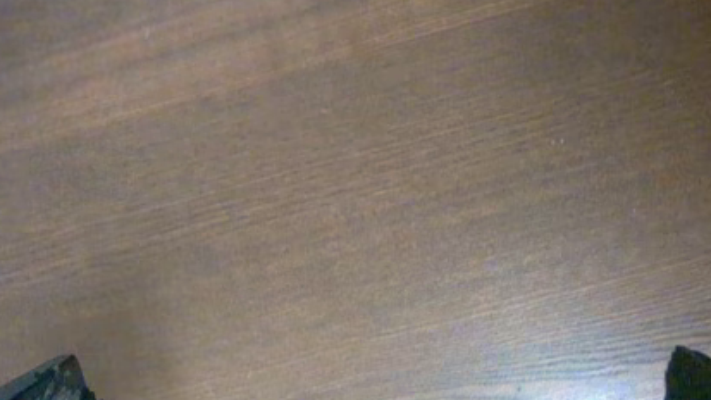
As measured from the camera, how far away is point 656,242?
401mm

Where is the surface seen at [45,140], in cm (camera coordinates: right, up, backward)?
(-23.5, 4.5, -42.0)

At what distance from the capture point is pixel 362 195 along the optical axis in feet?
1.344

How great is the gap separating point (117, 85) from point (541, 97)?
318 millimetres

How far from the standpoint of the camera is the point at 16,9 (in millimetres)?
428

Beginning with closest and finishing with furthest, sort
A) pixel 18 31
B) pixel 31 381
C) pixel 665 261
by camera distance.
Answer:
pixel 31 381 → pixel 665 261 → pixel 18 31

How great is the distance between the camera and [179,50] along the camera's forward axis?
421mm

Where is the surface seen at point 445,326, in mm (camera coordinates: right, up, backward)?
(64, -90, -402)

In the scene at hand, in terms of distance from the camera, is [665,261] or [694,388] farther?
[665,261]

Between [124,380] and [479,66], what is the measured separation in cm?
34.6

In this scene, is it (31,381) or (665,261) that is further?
(665,261)

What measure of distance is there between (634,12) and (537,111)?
10.6 cm

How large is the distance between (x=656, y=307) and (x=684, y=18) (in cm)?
21.5

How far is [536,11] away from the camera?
0.415m

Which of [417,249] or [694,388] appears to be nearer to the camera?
[694,388]

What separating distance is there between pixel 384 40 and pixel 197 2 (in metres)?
0.147

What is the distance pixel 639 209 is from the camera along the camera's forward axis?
40.3 cm

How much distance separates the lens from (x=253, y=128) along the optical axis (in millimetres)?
415

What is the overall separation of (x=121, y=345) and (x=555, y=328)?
1.026ft

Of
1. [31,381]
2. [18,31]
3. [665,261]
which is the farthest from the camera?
[18,31]

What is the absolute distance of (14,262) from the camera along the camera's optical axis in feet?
1.360

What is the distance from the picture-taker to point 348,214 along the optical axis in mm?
409

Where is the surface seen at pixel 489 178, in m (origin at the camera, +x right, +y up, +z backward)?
(0.098, 0.016, -0.408)
